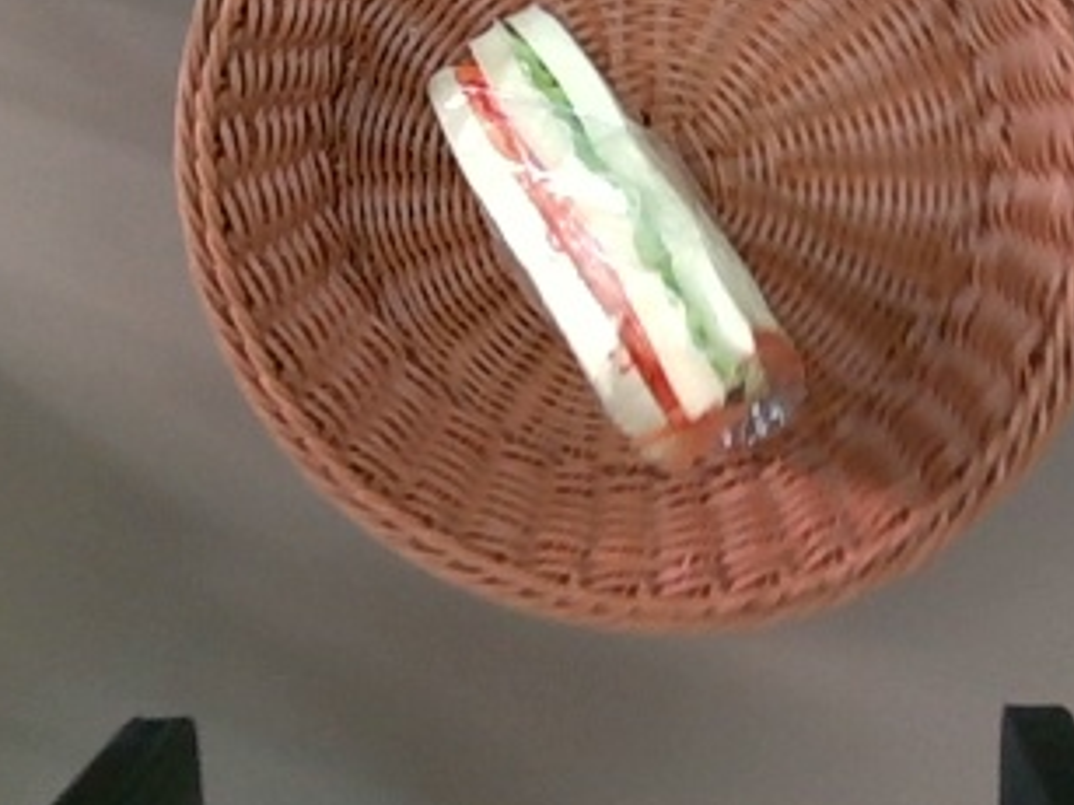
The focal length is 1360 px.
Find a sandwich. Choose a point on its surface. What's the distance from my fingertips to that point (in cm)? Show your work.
Where the fingertips would meet: at (591, 668), depth ≈ 16.3 cm
Sandwich: at (613, 236), depth ≈ 37.9 cm
Ahead = object depth - fingertip depth = 37.9 - 16.3 = 21.6 cm
Right of the fingertips ≈ -1.0 cm
Down from the fingertips ≈ -5.2 cm
Total distance = sqrt(ahead^2 + right^2 + down^2) = sqrt(21.6^2 + (-1.0)^2 + (-5.2)^2) = 22.2 cm
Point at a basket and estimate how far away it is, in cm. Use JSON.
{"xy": [911, 110], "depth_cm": 44.7}
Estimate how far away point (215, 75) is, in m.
0.414
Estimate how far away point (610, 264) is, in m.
0.376
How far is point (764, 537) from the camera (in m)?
0.457
